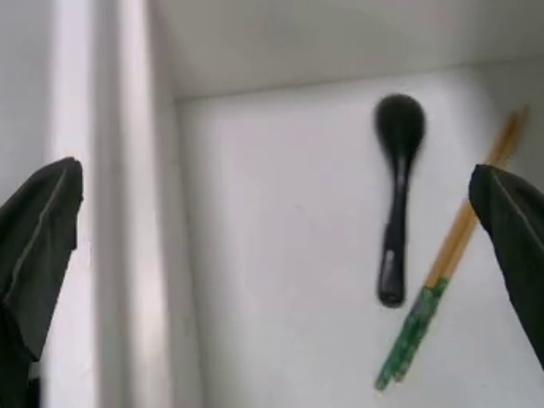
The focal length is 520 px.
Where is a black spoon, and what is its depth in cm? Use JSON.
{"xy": [399, 111], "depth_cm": 38.8}
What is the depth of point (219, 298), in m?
0.36
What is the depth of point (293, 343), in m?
0.34
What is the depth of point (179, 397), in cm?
23.0
